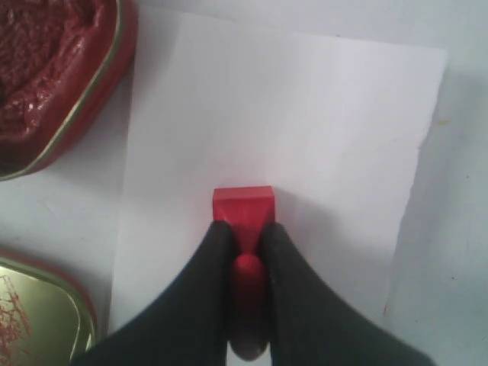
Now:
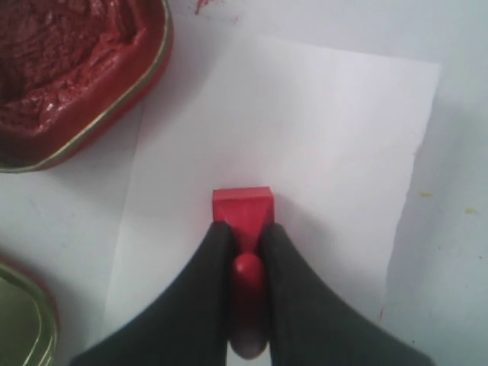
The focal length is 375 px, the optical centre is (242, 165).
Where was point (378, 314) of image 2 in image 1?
[428, 231]
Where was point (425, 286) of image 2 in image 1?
[483, 190]
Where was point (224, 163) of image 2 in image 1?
[213, 91]
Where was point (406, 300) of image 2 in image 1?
[460, 210]
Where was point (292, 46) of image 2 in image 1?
out of view
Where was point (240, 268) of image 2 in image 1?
moved
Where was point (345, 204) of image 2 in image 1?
[369, 112]
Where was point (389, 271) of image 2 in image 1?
[435, 181]
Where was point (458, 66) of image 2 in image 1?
out of view
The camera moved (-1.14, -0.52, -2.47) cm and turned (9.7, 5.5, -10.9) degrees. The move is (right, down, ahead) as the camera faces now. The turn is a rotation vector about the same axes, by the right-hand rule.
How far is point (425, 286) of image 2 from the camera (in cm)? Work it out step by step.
Same point in image 1: (483, 190)
Lens distortion: small
Without the rotation = (483, 190) rotated by (-9.7, -5.5, 10.9) degrees = (428, 293)
Shift in y = 293 - 286 = 7 px, too small to triangulate
Depth ~ 16.1 cm
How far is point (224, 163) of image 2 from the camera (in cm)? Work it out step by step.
Same point in image 1: (213, 91)
Lens distortion: small
Without the rotation = (213, 91) rotated by (-9.7, -5.5, 10.9) degrees = (186, 147)
Shift in x = 186 - 224 = -38 px
Pixels from centre = 186 - 242 = -56 px
Depth = (focal length * move right - pixels from centre * move ahead) / shift = (375 * (-1.14) - (-56) * (-2.47)) / (-38) = (-427.5 - 138.32) / (-38) = -565.82 / (-38) = 14.9 cm
